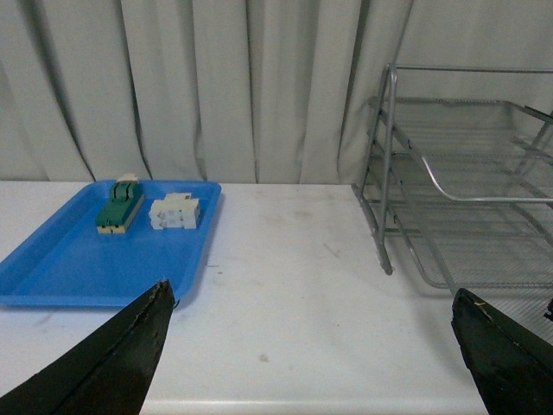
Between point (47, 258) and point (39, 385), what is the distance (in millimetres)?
567

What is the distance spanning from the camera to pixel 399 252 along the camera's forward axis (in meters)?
0.557

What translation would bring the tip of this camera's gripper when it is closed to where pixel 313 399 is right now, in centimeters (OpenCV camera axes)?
(2.9, 16.7, 24.5)

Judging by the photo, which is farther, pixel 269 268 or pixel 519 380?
pixel 269 268

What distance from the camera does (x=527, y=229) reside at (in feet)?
1.990

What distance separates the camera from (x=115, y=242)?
0.571m

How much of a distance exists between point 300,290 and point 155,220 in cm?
28.3

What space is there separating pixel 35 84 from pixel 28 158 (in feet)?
0.609

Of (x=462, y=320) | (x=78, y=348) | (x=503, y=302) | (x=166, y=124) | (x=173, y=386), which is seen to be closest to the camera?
(x=78, y=348)

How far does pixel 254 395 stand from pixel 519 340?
32.4 centimetres

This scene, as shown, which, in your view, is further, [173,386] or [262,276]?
[262,276]

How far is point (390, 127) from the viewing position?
48.8 centimetres

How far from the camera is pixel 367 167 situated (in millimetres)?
654

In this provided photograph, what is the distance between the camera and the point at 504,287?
0.431 m

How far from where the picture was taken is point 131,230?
23.66 inches

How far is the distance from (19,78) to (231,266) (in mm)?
514

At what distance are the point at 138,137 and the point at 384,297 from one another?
0.559m

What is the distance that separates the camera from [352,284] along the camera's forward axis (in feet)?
1.617

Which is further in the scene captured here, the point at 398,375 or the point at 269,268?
the point at 269,268

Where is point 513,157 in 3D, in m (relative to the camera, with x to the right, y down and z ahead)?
(0.448, -0.104, 0.645)

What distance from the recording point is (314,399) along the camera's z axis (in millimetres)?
346

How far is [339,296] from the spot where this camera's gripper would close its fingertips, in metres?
0.388

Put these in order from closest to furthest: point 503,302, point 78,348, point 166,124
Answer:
point 78,348 → point 503,302 → point 166,124

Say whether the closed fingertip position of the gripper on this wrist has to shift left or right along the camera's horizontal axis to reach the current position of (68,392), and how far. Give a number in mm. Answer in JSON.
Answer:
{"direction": "left", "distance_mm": 46}

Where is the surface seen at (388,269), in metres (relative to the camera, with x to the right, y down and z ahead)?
(0.167, 0.084, 0.513)

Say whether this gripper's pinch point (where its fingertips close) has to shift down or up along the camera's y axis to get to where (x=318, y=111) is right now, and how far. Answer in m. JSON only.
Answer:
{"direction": "up", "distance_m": 0.211}

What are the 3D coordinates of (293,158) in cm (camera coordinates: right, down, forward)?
(3.6, -11.3, 72.2)
